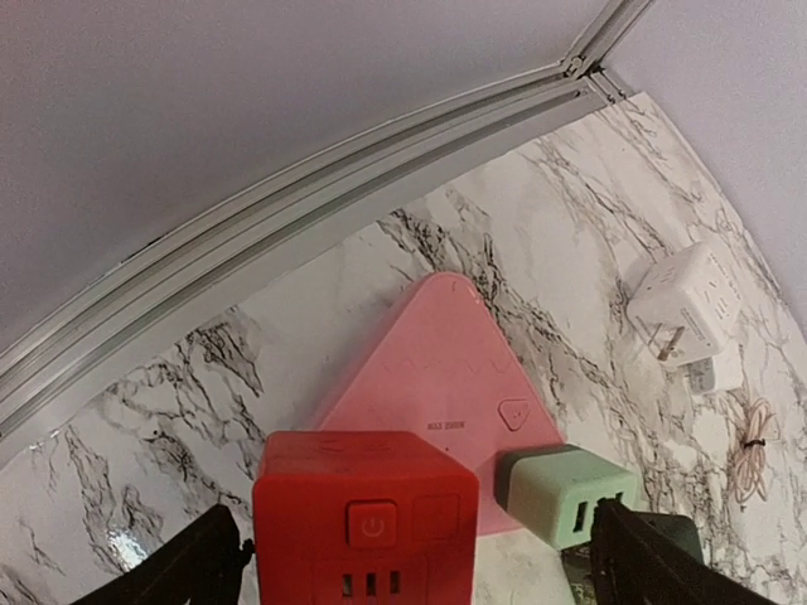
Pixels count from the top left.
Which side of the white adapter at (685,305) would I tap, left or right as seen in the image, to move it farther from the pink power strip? Left.
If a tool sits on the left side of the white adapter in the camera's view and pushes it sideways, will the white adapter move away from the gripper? Yes.
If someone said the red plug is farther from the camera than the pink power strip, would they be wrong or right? Wrong.
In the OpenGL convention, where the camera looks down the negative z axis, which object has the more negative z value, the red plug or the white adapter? The white adapter.
